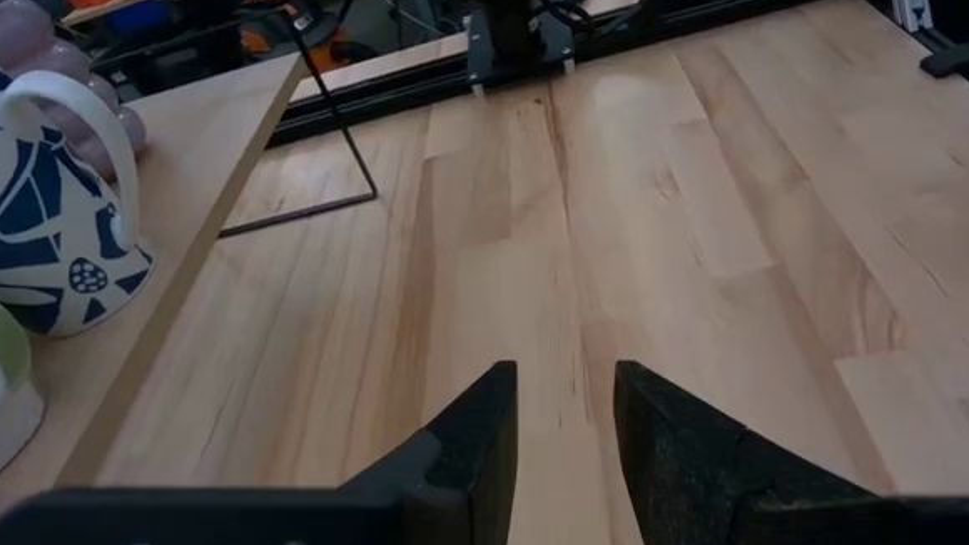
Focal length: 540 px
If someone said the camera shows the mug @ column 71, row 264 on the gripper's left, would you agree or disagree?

agree

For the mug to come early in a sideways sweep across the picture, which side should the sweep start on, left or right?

left

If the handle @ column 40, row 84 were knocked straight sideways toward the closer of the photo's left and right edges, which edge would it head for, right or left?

left

